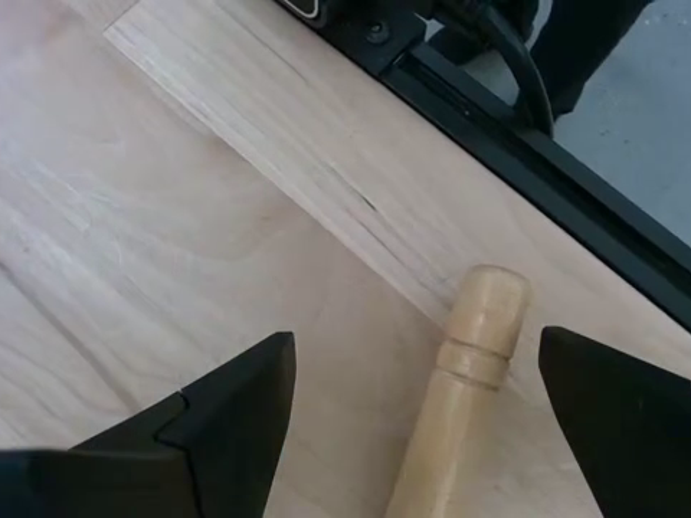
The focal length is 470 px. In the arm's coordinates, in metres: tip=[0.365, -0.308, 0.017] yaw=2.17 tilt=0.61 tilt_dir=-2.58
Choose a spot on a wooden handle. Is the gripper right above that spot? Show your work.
Wooden handle: at (462, 376)
Where the gripper would land: (409, 349)
Offset right in the picture ≈ 0.012 m
Offset up in the picture ≈ -0.007 m
Picture right, in the arm's axes = (cos(yaw), sin(yaw)) = (cos(2.17), sin(2.17)) = (-0.564, 0.826)
Picture up, in the arm's axes = (-sin(yaw), cos(yaw)) = (-0.826, -0.564)
Move = offset right × picture right + offset up × picture up = 0.012 × (-0.564, 0.826) + (-0.007) × (-0.826, -0.564) = (-0.001, 0.014) m
New position = tip + move = (0.365, -0.308) + (-0.001, 0.014) = (0.364, -0.294) m
Length of the move = √((-0.001)² + 0.014²) = 0.014 m
Lined up (within 0.02 m)? 0.014 < 0.02, so yes
